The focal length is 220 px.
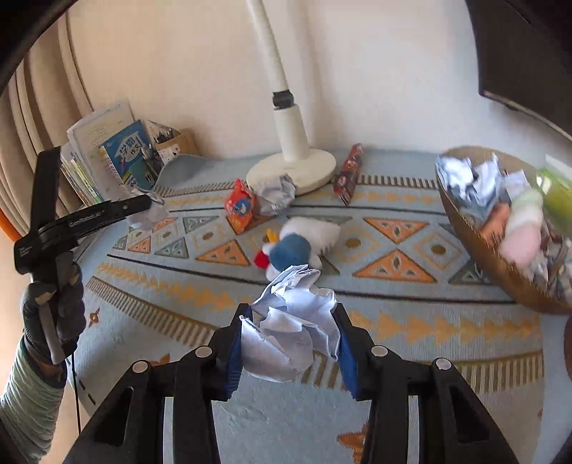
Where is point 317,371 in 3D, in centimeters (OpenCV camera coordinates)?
(2.3, 9.2, 15.4)

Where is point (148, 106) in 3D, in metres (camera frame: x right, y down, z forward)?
(-0.381, -0.402, 0.410)

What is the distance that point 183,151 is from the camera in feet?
1.42

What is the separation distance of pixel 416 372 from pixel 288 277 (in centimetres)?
7.4

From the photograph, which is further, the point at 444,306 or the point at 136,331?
the point at 136,331

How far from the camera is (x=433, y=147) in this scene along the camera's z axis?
31.9 cm

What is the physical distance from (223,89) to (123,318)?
1.514 feet

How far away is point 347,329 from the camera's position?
0.09 m

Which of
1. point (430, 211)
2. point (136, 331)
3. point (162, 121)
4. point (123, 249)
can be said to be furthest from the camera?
point (162, 121)

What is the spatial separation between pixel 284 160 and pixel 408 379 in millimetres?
391

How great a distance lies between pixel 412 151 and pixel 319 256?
0.31m

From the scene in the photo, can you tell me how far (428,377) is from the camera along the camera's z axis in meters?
0.06

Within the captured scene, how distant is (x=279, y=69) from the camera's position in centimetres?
25.3

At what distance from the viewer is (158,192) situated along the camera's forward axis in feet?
1.49

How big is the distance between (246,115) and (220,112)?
2.64 inches

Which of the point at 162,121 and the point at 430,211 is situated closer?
the point at 430,211

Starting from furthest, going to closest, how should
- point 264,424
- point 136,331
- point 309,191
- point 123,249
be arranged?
point 123,249 → point 309,191 → point 136,331 → point 264,424

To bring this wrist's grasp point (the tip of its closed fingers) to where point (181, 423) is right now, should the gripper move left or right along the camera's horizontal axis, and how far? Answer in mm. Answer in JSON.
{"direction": "left", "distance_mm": 30}

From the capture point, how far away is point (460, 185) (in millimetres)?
145

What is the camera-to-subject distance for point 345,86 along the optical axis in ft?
0.98

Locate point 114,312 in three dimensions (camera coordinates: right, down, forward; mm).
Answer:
(-258, 87, 243)

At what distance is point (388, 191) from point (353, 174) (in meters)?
0.06

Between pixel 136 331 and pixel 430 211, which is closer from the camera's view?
pixel 136 331

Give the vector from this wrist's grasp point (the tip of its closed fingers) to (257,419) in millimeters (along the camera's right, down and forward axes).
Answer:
(-25, 93, 5)

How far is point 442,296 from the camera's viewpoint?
6.57 inches

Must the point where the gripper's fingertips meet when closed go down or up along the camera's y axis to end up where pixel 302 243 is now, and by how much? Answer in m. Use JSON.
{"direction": "up", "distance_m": 0.045}

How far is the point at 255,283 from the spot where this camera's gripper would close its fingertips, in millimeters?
106
